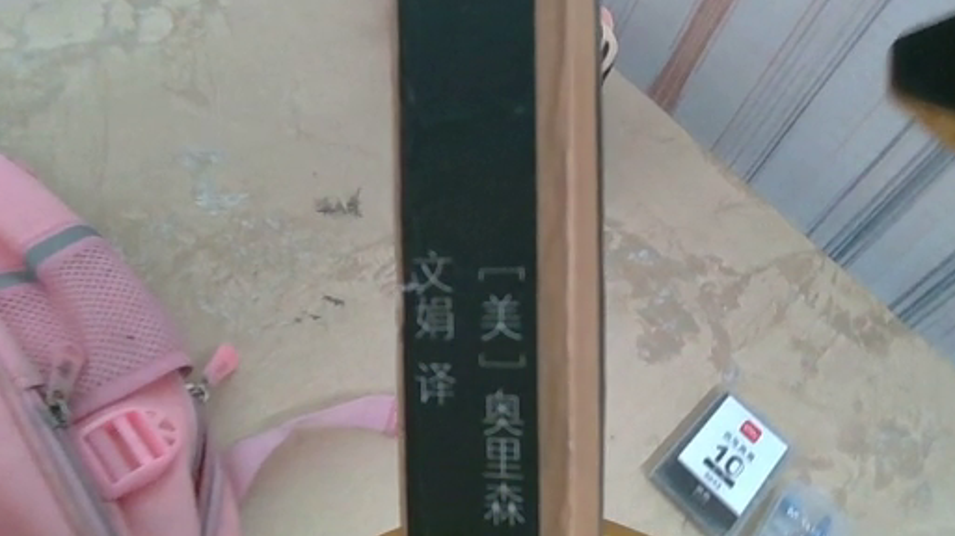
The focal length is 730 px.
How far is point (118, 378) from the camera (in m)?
0.321
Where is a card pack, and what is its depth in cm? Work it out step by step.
Position in the image: (723, 462)
Opposite edges: (680, 429), (762, 501)
Size in pixels = √((762 − 680)² + (501 − 429)²) = 109 px
True size ≈ 6.0 cm
Depth = focal length × true size ÷ size in pixels = 730 × 6.0 ÷ 109 = 40.2 cm
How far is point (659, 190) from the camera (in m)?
0.571
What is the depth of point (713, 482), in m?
0.409
